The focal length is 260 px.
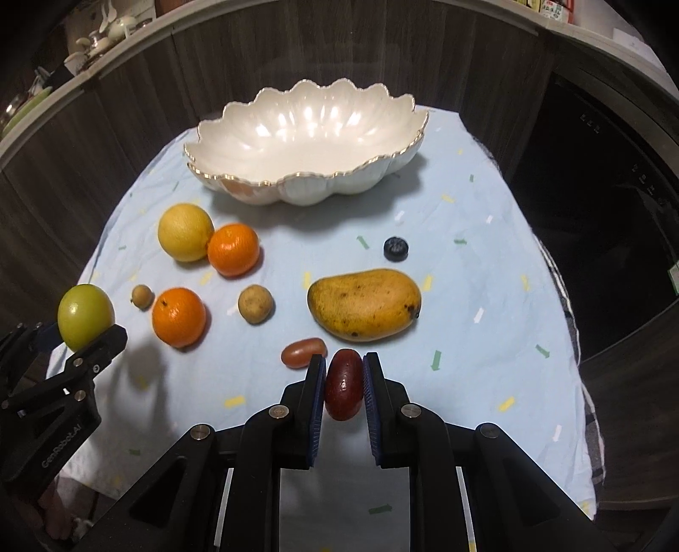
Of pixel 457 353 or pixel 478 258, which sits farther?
pixel 478 258

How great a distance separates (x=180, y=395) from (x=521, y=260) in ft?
1.04

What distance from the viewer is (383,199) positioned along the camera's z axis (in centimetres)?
25.3

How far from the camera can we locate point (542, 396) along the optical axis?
145 millimetres

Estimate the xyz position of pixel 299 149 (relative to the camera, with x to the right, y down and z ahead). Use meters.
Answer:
(-0.058, -0.192, 0.307)

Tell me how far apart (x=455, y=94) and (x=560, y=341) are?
2.168 feet

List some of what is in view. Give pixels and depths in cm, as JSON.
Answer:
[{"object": "blueberry", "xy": [396, 249], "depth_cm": 20.9}, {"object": "cherry tomato", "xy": [304, 351], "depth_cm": 16.6}, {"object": "lemon", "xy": [186, 232], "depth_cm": 19.1}, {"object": "mango", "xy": [364, 305], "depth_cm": 16.0}, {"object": "scalloped white bowl", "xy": [238, 128], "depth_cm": 29.9}, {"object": "small dark red fruit", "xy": [345, 384], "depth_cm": 10.5}]

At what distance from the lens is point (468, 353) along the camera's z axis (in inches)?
6.72

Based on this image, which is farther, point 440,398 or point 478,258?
point 478,258

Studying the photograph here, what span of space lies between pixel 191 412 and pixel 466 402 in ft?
0.64

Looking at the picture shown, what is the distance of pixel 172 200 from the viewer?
0.27m

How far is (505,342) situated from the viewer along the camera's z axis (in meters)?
0.17

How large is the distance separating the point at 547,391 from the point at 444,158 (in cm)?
29.1

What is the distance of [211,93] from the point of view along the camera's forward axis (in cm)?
50.2

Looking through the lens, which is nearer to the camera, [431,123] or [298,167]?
[298,167]

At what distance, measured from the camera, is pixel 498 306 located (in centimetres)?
18.6

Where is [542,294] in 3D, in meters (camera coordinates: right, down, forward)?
(0.181, 0.001, 0.186)

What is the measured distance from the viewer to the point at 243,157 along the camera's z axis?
298 mm
